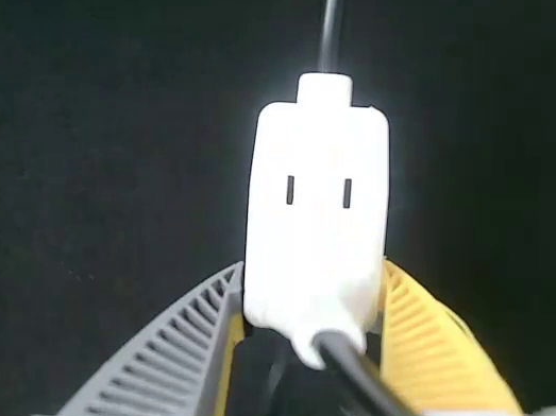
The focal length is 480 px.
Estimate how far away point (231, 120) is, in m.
0.20
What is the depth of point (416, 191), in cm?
19.6
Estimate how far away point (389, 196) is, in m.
0.20
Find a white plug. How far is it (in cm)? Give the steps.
Location: (318, 189)
Edge pixels: (248, 215), (385, 225)
Apparent span = √((385 - 248)² + (225 - 215)²) = 137 px
Real span ≈ 3.4 cm
Depth = focal length · real span / apparent span = 480 · 3.4 / 137 = 11.9 cm
